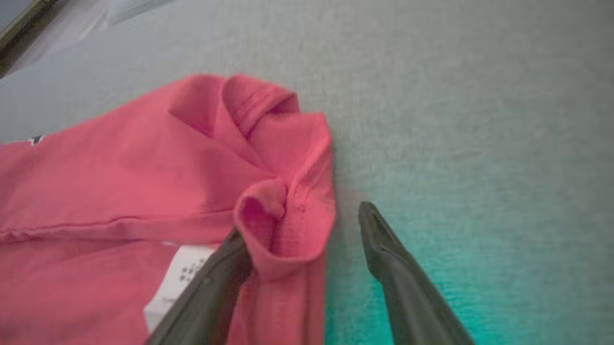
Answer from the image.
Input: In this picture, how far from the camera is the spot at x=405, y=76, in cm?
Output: 12.5
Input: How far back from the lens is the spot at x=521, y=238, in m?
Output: 0.086
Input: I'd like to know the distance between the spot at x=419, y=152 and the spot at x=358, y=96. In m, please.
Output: 0.045
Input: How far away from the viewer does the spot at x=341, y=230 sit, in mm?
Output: 101
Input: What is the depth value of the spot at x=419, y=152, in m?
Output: 0.106
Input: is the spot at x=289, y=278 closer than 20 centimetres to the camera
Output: yep
